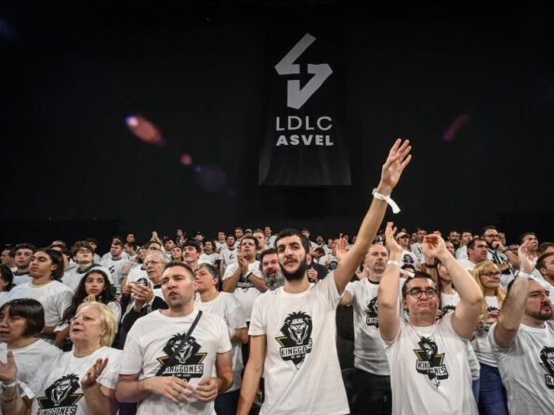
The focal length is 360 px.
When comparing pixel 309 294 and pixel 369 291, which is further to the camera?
pixel 369 291

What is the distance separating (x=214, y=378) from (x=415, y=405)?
1138mm

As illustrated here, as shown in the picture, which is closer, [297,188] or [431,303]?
[431,303]

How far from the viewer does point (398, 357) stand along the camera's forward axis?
2128mm

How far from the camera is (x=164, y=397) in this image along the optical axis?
2.00 metres

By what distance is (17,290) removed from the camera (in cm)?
345

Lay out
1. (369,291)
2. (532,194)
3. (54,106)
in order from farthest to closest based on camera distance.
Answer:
(54,106) → (532,194) → (369,291)

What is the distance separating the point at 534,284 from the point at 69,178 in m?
11.0

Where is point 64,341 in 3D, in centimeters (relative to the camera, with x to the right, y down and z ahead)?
(-178, 113, 317)

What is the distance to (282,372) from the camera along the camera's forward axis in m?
1.99

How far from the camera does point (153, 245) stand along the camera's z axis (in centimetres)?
566

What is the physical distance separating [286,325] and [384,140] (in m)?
8.51

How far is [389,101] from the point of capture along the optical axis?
9849 millimetres

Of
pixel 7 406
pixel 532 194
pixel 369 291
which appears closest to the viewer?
pixel 7 406

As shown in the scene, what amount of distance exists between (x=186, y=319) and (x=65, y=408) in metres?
0.83

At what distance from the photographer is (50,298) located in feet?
11.1

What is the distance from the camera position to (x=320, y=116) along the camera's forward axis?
8.83m

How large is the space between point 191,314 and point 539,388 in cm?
215

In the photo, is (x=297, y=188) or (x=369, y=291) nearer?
(x=369, y=291)

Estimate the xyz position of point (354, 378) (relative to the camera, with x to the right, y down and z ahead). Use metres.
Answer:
(0.70, 1.52, 3.16)

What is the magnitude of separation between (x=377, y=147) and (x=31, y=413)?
356 inches

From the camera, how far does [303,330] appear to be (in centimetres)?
204

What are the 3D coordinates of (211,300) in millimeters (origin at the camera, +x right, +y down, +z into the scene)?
(-555, 799, 3141)
